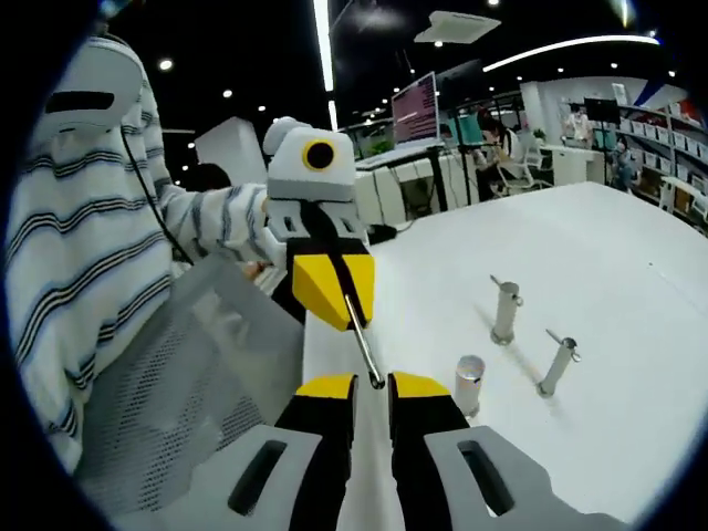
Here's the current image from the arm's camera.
### the depth at the surface at <306, 455>? Use a full sentence.
The distance between the lens and the surface at <306, 455> is 4.8 centimetres.

### Is the surface at <363, 252> located more distant from the camera compared to the surface at <354, 293>? Reply YES or NO.
YES

### need distance the surface at <502, 347> to the surface at <481, 238>
Use a full sentence.
A string stretched from the surface at <502, 347> to the surface at <481, 238> would measure 26.9 centimetres.

### What's nearer the camera in this picture, the surface at <502, 347> or the surface at <481, 238>? Use a full sentence.
The surface at <502, 347> and the surface at <481, 238> differ in depth, and the closer of them is the surface at <502, 347>.

### please estimate depth for the surface at <455, 340>
Use a full sentence.
The surface at <455, 340> lies at roughly 23.2 centimetres from the camera.

### Tell me how far into the scene the surface at <254, 405> sits, measured from the camera. Use a full sentence.
The distance from the camera to the surface at <254, 405> is 19.6 centimetres.

